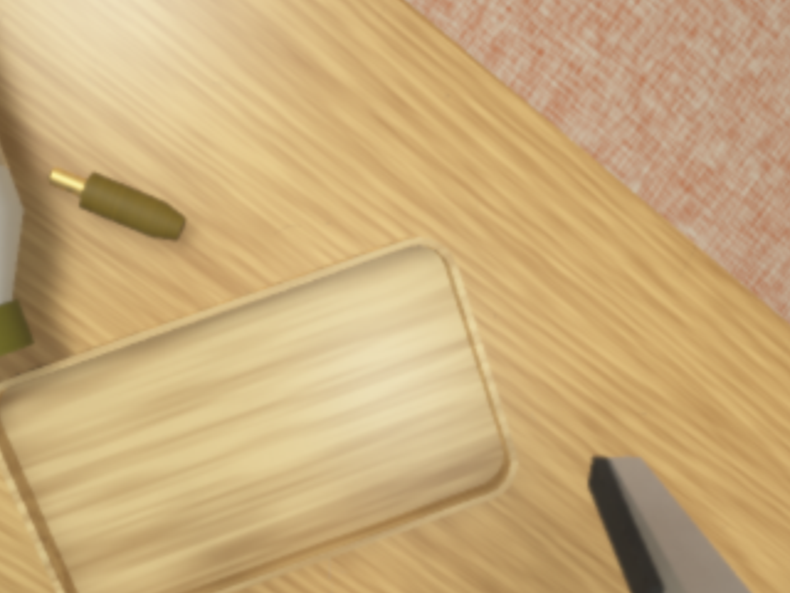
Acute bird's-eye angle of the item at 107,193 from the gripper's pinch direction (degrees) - 24 degrees
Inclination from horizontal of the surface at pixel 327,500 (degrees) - 0 degrees
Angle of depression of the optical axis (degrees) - 81 degrees
